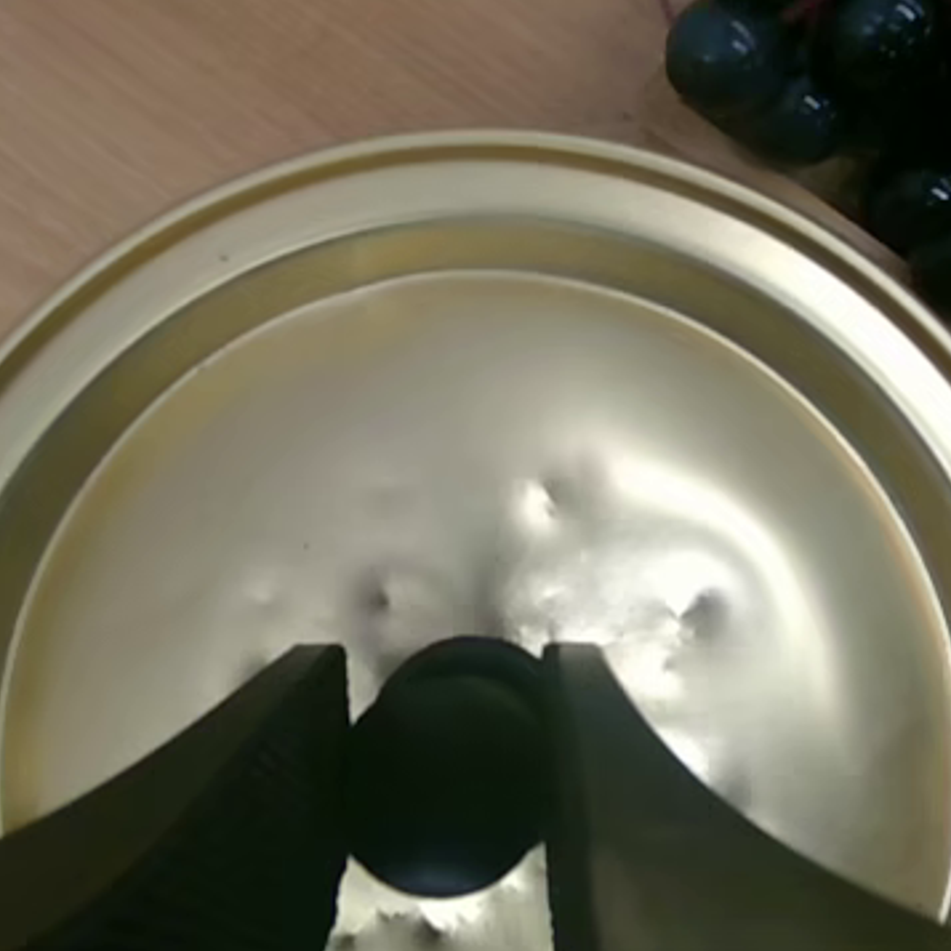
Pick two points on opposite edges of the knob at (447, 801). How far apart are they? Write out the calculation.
Real size ≈ 2.9 cm
Edges: (447, 640), (447, 899)
Size in pixels = 899 − 640 = 259 px
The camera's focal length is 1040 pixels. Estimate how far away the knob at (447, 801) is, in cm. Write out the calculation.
Distance from the camera = focal length × real size / size in pixels = 1040 × 2.9 / 259 = 11.6 cm
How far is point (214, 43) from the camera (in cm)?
23.3
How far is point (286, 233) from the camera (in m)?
0.146
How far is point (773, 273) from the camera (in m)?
0.143
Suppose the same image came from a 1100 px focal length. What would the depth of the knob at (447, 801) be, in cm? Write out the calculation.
Distance from the camera = focal length × real size / size in pixels = 1100 × 2.9 / 259 = 12.3 cm
